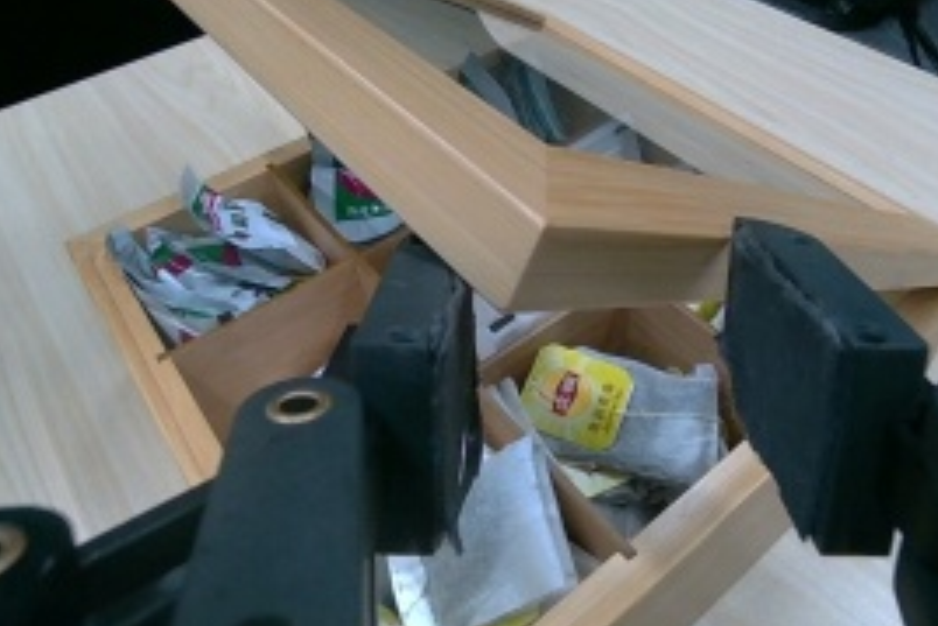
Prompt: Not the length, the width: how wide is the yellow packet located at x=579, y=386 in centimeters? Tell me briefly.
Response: The breadth of the yellow packet located at x=579, y=386 is about 3.2cm.

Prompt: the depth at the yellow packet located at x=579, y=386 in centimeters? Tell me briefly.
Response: The camera sees the yellow packet located at x=579, y=386 at a depth of 24.1cm.

